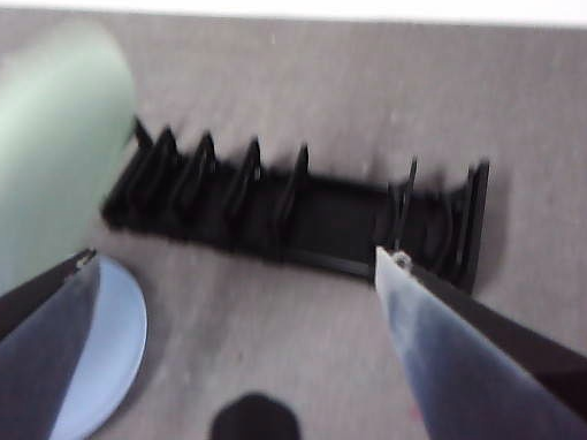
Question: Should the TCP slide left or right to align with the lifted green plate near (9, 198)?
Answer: left

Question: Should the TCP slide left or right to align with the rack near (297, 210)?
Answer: right

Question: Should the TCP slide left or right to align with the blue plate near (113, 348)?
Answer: left

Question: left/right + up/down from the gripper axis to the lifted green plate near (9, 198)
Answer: left by 14.3 centimeters; down by 6.1 centimeters

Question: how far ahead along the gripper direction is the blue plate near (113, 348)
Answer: 30.4 centimeters

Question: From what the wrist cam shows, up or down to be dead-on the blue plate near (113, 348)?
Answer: down

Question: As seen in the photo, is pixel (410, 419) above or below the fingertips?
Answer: below

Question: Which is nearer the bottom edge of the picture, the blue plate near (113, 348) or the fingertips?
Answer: the blue plate near (113, 348)

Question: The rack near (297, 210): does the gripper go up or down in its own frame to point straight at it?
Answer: down

